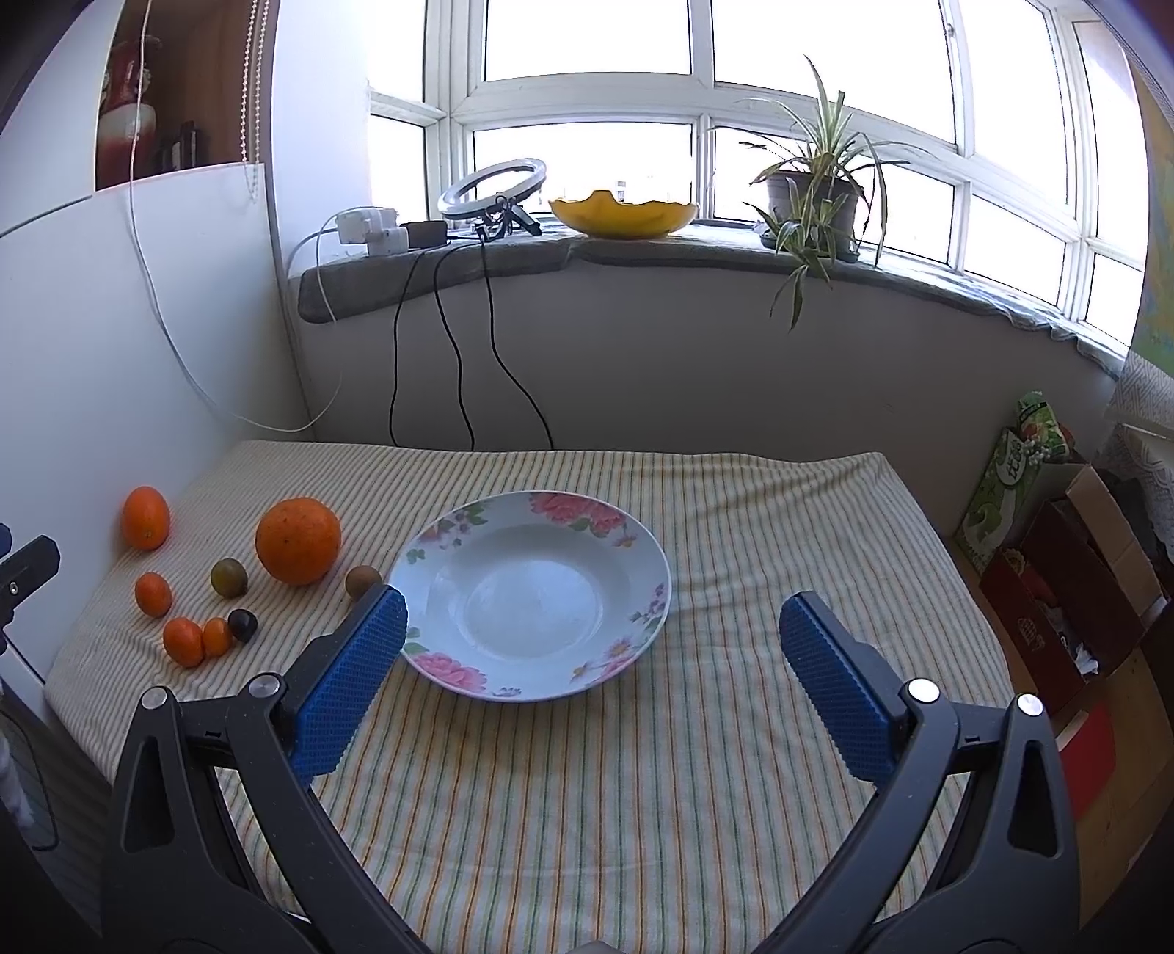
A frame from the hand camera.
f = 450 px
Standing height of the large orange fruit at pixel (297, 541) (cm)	5.4
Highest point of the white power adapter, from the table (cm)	25.6
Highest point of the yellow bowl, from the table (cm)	23.9
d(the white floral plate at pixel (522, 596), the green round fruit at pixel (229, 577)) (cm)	24.4
